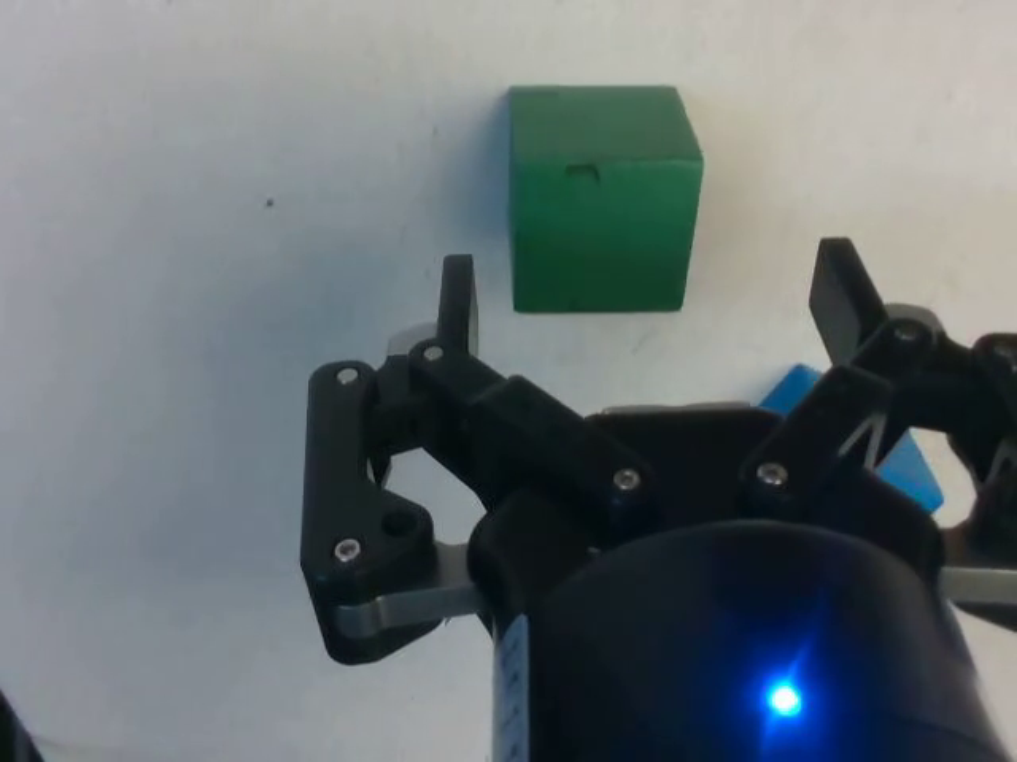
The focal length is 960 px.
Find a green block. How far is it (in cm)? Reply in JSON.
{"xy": [606, 157], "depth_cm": 24.9}
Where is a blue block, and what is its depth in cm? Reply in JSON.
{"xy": [906, 469], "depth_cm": 34.0}
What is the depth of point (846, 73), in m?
0.29
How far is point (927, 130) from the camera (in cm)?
30.1
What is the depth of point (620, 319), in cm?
34.2
